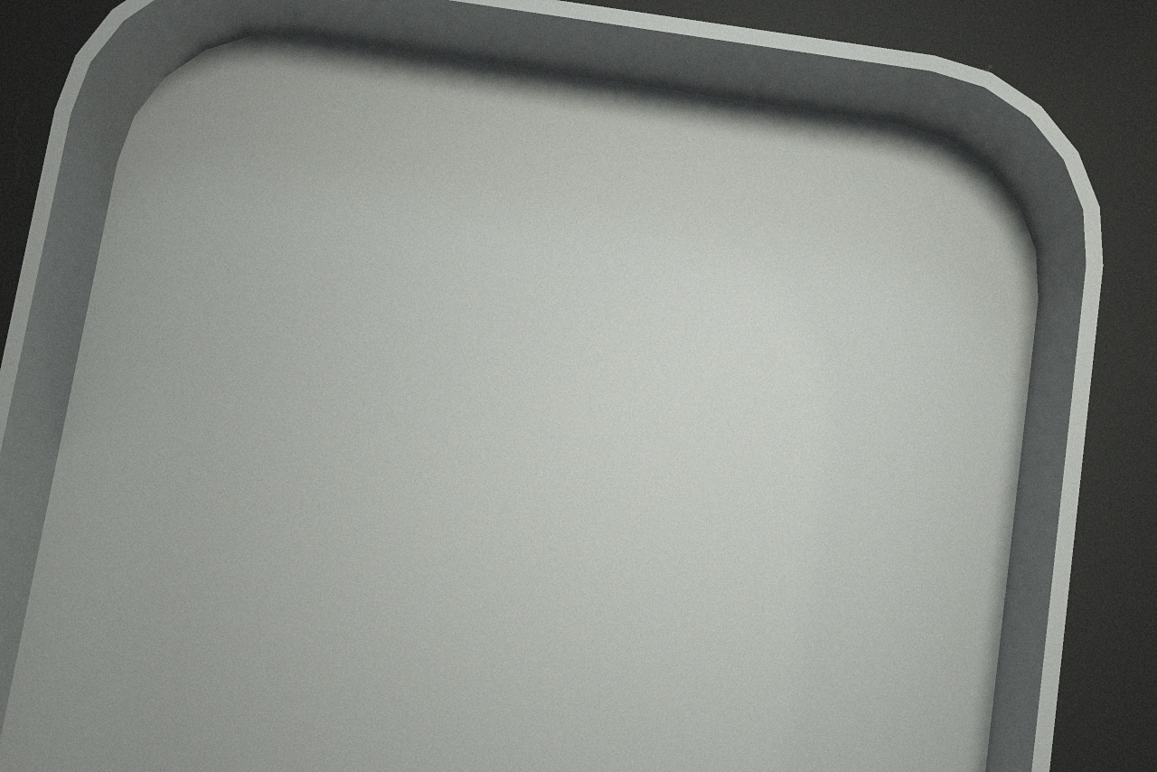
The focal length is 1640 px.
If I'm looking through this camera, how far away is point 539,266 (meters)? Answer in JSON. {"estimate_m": 0.331}
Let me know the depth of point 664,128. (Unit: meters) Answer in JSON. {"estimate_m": 0.336}
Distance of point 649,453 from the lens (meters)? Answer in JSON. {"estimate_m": 0.325}
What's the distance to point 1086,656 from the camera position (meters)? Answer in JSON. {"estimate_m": 0.323}
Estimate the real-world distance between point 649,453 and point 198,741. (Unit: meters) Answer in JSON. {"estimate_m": 0.104}
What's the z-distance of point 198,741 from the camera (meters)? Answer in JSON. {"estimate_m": 0.317}
